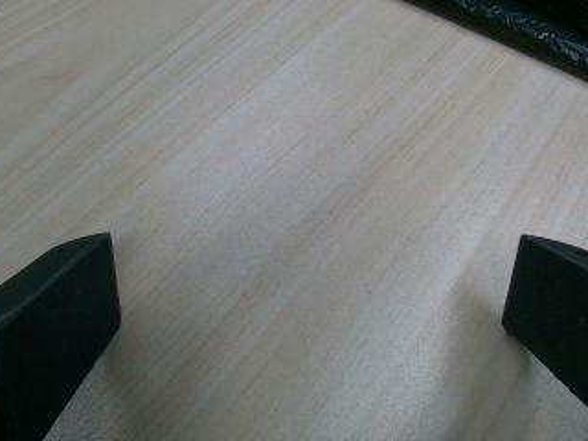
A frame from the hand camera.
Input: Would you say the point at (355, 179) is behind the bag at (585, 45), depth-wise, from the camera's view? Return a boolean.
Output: false
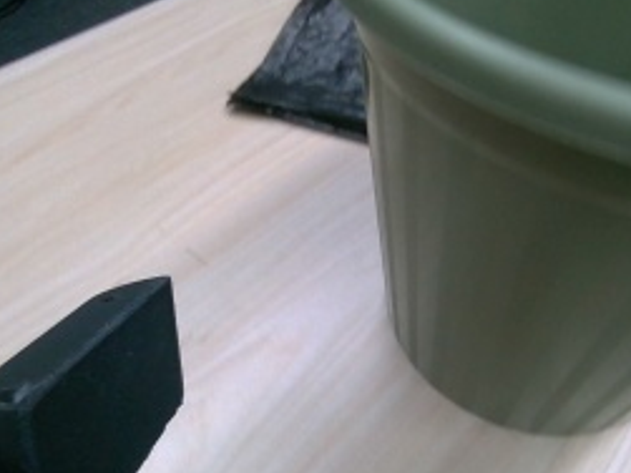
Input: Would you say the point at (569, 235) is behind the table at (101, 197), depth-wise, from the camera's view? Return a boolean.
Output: false
